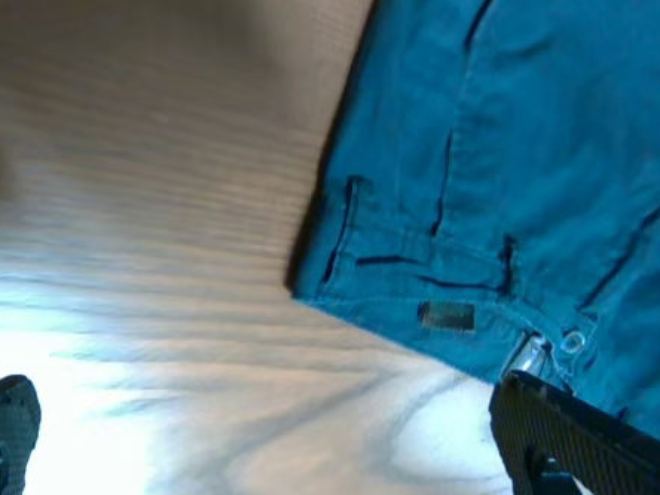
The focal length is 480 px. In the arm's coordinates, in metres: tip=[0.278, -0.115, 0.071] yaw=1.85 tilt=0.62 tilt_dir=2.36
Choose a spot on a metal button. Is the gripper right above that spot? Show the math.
Metal button: at (531, 354)
Spot straight below the gripper: (135, 293)
Offset right in the picture ≈ 0.226 m
Offset up in the picture ≈ -0.068 m
Picture right, in the arm's axes = (cos(yaw), sin(yaw)) = (cos(1.85), sin(1.85)) = (-0.276, 0.961)
Picture up, in the arm's axes = (-sin(yaw), cos(yaw)) = (-0.961, -0.276)
Move = offset right × picture right + offset up × picture up = 0.226 × (-0.276, 0.961) + (-0.068) × (-0.961, -0.276) = (0.003, 0.236) m
New position = tip + move = (0.278, -0.115) + (0.003, 0.236) = (0.281, 0.121) m
Length of the move = √(0.003² + 0.236²) = 0.236 m
Lined up (within 0.02 m)? 0.236 ≥ 0.02, so no
